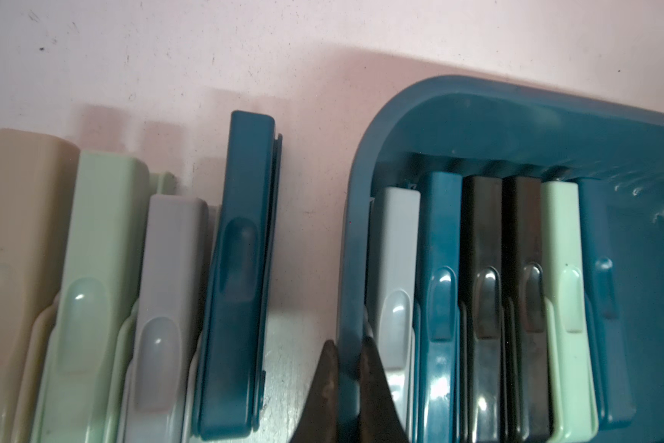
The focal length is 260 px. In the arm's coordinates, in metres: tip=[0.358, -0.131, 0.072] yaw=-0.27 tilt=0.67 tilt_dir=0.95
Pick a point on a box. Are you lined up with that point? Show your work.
Box: pixel (486, 94)
Spot straight below the gripper: (312, 320)
Error right in the picture ≈ 0.060 m
Error up in the picture ≈ 0.099 m
Picture right, in the arm's axes = (cos(yaw), sin(yaw)) = (cos(-0.27), sin(-0.27)) = (0.964, -0.267)
Picture up, in the arm's axes = (-sin(yaw), cos(yaw)) = (0.267, 0.964)
Move = error right * picture right + error up * picture up = 0.060 * (0.964, -0.267) + 0.099 * (0.267, 0.964) = (0.084, 0.079) m
Target = tip + move = (0.358, -0.131) + (0.084, 0.079) = (0.442, -0.052) m
Distance to move = sqrt(0.084^2 + 0.079^2) = 0.115 m
Lined up (within 0.02 m)? 0.115 >= 0.02, so no
